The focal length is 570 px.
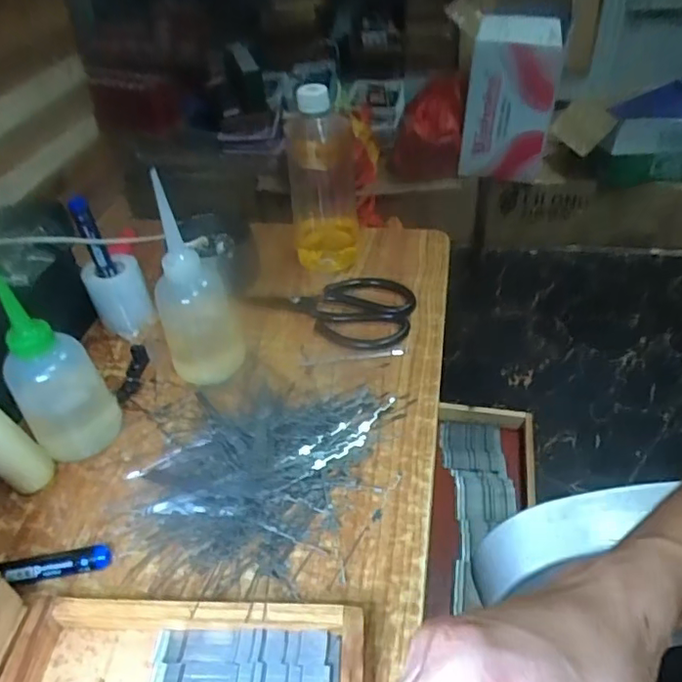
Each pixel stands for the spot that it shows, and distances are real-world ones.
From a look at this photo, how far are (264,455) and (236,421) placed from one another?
43 millimetres

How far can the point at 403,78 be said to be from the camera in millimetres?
2334

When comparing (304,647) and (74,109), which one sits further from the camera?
(74,109)

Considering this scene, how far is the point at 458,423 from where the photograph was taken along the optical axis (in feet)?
3.881

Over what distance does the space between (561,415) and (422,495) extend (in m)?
1.076

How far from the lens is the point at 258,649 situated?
0.332 meters

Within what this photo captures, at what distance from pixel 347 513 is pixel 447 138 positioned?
1.611 meters

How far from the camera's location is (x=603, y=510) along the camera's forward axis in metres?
0.485

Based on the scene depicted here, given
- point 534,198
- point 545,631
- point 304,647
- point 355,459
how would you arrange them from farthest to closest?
1. point 534,198
2. point 355,459
3. point 304,647
4. point 545,631

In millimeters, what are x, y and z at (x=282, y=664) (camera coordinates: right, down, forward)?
(-33, 184, 326)

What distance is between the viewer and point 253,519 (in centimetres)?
39.8

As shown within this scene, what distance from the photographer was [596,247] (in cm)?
194.3

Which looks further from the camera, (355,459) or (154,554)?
(355,459)

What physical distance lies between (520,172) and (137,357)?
67.65 inches

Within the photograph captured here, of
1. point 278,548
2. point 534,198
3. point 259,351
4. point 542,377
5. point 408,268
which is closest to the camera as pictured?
point 278,548

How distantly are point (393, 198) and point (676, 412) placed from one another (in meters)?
1.074

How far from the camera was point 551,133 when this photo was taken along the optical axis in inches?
75.15

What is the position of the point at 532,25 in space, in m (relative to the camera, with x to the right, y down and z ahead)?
(0.546, -0.896, 1.634)

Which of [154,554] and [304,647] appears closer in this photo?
[304,647]

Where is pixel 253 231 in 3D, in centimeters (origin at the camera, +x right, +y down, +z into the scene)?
(-9.6, -12.1, 63.3)

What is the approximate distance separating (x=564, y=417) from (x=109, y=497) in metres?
1.185

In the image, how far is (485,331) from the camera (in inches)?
63.37

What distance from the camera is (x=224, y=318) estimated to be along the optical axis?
53.8 cm
